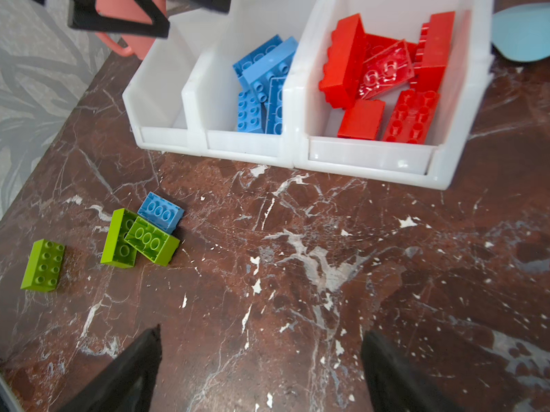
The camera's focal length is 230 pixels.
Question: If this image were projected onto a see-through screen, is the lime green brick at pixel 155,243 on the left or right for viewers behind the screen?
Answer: right

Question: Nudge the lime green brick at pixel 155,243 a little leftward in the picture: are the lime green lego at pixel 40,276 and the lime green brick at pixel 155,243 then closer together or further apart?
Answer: closer together

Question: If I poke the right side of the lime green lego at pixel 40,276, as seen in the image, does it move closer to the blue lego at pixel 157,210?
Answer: no

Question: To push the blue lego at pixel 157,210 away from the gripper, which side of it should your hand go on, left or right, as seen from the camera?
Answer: right

